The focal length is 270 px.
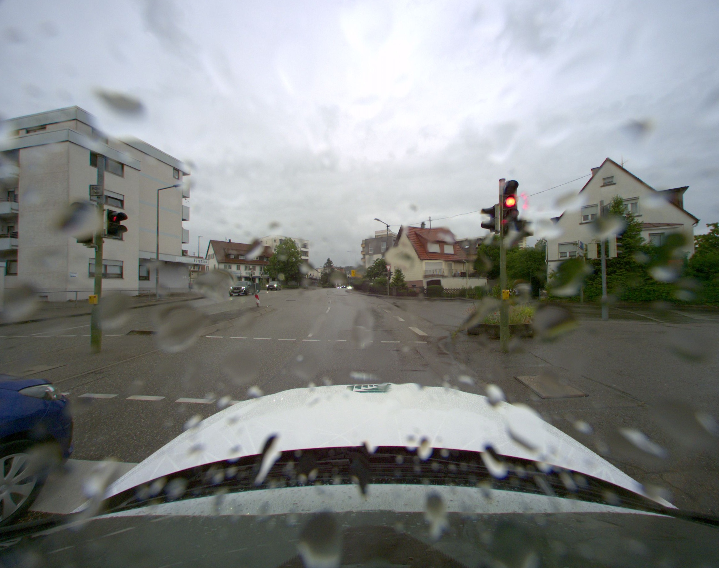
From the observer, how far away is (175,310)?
47.8 feet

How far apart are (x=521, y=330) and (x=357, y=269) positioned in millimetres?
56343

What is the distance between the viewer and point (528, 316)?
721 centimetres

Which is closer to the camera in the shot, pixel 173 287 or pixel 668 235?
pixel 668 235

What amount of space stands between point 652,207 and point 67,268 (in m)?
43.0

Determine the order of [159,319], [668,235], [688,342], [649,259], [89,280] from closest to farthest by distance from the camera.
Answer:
1. [688,342]
2. [159,319]
3. [649,259]
4. [668,235]
5. [89,280]

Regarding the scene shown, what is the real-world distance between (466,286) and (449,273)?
353cm

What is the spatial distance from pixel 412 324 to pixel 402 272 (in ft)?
75.1

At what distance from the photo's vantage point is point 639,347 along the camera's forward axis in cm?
528

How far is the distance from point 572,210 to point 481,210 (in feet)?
74.3

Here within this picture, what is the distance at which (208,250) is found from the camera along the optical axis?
73.3m

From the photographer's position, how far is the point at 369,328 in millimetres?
8875

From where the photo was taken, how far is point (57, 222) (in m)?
20.2

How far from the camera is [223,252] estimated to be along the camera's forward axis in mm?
72215

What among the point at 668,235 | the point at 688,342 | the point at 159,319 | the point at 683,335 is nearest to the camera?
the point at 688,342

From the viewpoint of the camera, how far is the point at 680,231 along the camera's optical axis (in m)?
18.5

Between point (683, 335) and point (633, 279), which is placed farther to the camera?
point (633, 279)

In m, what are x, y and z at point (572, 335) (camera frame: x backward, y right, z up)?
(-6.73, 5.20, -1.30)

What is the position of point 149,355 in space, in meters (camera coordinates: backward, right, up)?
(-5.65, -4.50, -1.51)

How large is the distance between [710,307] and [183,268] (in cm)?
4434

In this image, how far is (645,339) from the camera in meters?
5.97

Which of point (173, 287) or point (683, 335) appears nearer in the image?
point (683, 335)

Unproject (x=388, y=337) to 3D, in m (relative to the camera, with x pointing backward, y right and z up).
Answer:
(-7.53, 0.67, -1.54)
